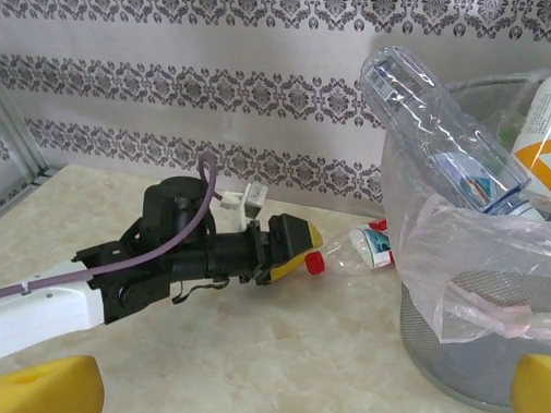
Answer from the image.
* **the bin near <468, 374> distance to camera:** 16.7 inches
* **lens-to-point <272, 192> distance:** 30.2 inches
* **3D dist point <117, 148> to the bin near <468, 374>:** 28.6 inches
